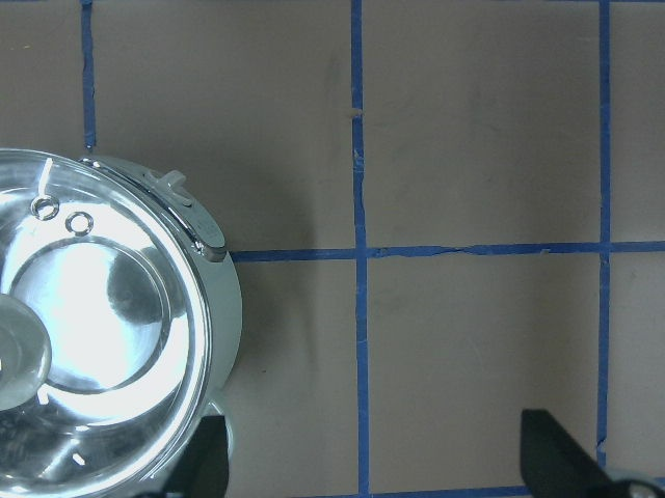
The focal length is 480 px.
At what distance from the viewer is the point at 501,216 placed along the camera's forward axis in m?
0.454

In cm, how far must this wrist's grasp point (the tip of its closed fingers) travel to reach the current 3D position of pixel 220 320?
20.6

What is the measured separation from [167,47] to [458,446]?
461mm

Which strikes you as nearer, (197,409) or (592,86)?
(197,409)

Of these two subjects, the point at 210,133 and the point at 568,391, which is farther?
the point at 568,391

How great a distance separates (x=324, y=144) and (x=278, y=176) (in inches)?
2.03

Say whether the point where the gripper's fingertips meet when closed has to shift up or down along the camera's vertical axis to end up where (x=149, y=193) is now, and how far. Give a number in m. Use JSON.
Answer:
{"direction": "up", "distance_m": 0.095}

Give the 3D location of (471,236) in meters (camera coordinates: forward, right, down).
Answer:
(0.454, 0.125, -0.009)

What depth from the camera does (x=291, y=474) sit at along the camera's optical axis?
0.456 meters

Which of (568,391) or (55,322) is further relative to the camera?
(568,391)

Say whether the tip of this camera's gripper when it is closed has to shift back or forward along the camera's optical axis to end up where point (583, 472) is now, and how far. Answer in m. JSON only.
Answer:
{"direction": "back", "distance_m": 0.049}

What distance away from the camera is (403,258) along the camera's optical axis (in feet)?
1.481

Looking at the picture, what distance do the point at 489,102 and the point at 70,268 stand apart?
0.397 metres

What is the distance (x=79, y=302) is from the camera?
400 millimetres

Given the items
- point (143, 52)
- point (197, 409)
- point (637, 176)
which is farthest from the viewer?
point (637, 176)

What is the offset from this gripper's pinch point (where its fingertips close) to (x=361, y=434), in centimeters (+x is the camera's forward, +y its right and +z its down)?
(29.8, 1.0, 12.0)

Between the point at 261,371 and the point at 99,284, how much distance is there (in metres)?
0.161

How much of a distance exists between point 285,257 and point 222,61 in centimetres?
18.6

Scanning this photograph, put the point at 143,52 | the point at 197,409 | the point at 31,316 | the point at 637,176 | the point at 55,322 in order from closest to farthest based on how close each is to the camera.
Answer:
the point at 31,316
the point at 197,409
the point at 55,322
the point at 143,52
the point at 637,176

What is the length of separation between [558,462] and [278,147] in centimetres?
36.8

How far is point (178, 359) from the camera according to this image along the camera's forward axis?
15.61 inches

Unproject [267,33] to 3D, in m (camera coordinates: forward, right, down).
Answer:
(0.434, -0.065, -0.192)

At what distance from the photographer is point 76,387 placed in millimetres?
399

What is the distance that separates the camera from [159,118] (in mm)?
433

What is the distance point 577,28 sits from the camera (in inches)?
17.65

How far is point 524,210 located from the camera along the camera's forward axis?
45.5 cm

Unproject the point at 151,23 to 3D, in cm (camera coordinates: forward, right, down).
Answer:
(42.8, -16.8, -20.0)
